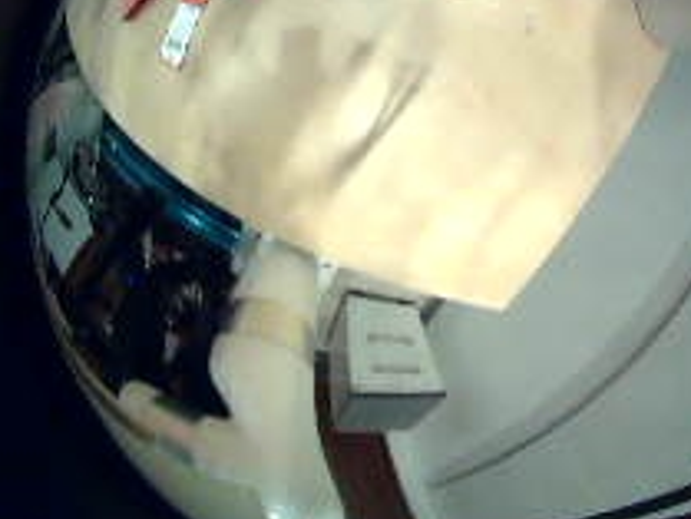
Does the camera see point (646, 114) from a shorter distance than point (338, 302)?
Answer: yes
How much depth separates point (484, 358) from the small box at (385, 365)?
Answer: Along the depth axis, the small box at (385, 365) lies beyond point (484, 358) by 0.179 meters.
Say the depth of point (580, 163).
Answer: The photo places point (580, 163) at a depth of 0.214 meters.
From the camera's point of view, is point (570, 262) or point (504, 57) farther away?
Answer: Between point (504, 57) and point (570, 262), the one lying at greater depth is point (570, 262).
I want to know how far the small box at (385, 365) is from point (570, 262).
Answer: The direct distance between the small box at (385, 365) and point (570, 262) works out to 0.838 meters.
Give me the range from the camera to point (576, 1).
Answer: In this image, the depth of point (576, 1) is roughly 0.084 meters.
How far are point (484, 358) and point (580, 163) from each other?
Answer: Measured point to point, point (484, 358) and point (580, 163) are 0.906 meters apart.
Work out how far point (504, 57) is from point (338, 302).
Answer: distance from point (504, 57) to point (338, 302) is roughly 1.351 meters
